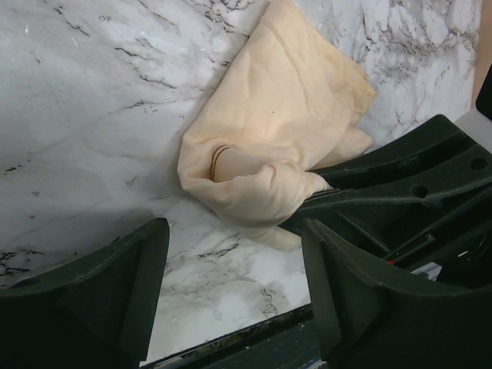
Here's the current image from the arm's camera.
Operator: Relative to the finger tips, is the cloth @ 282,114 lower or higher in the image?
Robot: In the image, the cloth @ 282,114 appears higher than the finger tips.
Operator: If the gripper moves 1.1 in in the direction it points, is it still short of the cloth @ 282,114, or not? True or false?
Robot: true
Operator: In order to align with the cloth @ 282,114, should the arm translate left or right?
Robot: Should be right.
